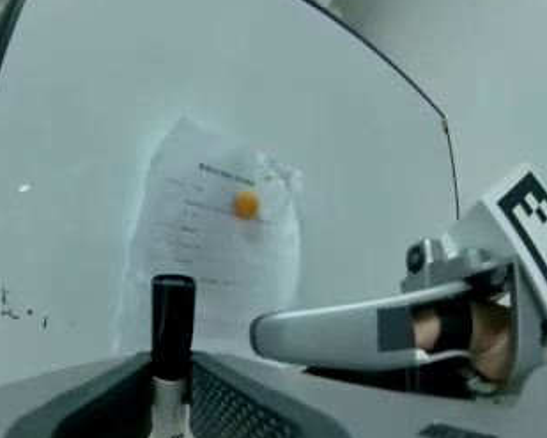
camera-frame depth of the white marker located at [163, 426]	3.6 inches
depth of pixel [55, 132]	7.0 inches
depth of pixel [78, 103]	7.6 inches
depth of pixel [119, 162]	8.5 inches
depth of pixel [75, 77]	7.5 inches
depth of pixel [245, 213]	11.9 inches
